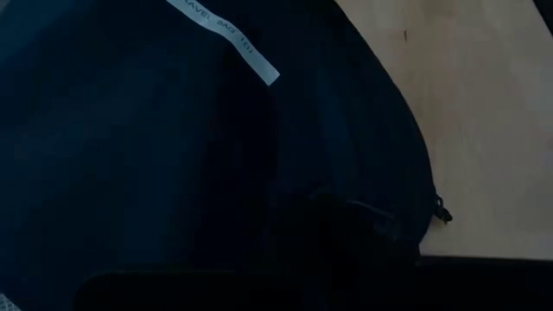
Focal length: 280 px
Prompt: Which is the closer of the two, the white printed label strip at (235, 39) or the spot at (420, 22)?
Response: Looks like the white printed label strip at (235, 39).

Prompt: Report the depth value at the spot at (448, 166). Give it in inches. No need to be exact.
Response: Looks like 9 inches.

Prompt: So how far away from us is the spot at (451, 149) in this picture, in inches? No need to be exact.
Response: Somewhere near 9 inches.

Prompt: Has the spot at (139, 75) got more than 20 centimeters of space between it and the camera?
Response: no

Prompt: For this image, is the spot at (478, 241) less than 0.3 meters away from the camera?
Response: yes

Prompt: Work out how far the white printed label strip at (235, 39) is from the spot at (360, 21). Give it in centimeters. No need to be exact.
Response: Around 19 centimeters.

